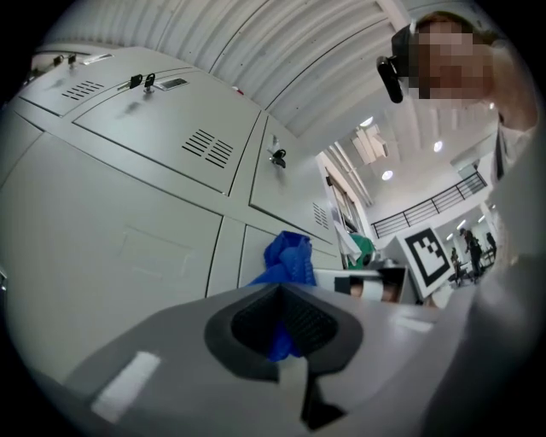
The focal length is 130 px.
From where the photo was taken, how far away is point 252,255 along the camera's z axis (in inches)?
6.03

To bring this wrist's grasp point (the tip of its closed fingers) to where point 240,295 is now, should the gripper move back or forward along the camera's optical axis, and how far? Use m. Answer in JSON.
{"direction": "back", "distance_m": 0.030}

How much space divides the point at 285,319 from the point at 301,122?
1.69 meters

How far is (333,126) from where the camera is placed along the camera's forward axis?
107.2 cm

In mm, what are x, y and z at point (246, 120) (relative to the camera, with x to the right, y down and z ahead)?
(-71, -243, 271)

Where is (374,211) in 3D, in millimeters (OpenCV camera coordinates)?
(4484, -324, 4900)

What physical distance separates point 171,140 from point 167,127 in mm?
29

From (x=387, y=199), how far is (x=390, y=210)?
495 mm

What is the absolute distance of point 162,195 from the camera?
4.15 inches

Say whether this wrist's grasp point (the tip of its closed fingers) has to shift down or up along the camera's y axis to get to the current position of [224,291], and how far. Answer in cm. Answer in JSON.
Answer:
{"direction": "down", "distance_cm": 2.0}

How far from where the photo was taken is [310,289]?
0.09 metres

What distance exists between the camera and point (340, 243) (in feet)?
2.91

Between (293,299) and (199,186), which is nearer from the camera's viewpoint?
(293,299)

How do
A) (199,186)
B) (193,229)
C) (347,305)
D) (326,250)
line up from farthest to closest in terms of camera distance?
(326,250), (199,186), (193,229), (347,305)

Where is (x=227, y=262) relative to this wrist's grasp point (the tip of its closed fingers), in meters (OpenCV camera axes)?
(-0.058, -0.006, 0.019)

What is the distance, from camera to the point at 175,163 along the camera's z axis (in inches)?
4.90

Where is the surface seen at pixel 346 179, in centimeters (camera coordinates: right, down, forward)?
(266.2, -143.5, 428.2)

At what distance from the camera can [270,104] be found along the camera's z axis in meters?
1.10

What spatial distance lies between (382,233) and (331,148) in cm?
416.3

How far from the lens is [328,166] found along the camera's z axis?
374.8 centimetres

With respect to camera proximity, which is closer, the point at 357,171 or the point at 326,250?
the point at 326,250

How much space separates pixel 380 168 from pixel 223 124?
230.79 inches

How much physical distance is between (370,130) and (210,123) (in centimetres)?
492.4

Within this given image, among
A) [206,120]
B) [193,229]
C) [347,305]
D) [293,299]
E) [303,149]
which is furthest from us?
[303,149]

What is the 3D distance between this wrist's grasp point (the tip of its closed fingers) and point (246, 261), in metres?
0.05

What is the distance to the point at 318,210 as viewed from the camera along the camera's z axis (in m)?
0.34
